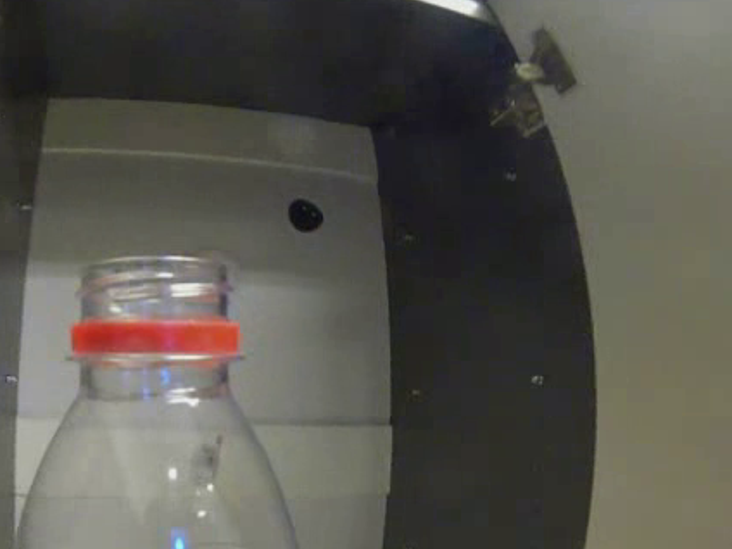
> distance camera the spot at pixel column 135, row 126
507 millimeters
> Given the spot at pixel column 45, row 411 and the spot at pixel column 126, row 201, return the one farther from the camera.
the spot at pixel column 126, row 201
> Estimate the camera's range to the spot at pixel column 178, row 504.
76 millimeters
> Estimate how far the spot at pixel column 54, row 466 lies from the spot at pixel column 37, row 287 in the physical scene.
409 millimeters
> Now determine: the spot at pixel column 37, row 287 or the spot at pixel column 54, row 466, which is farther from the camera?
the spot at pixel column 37, row 287
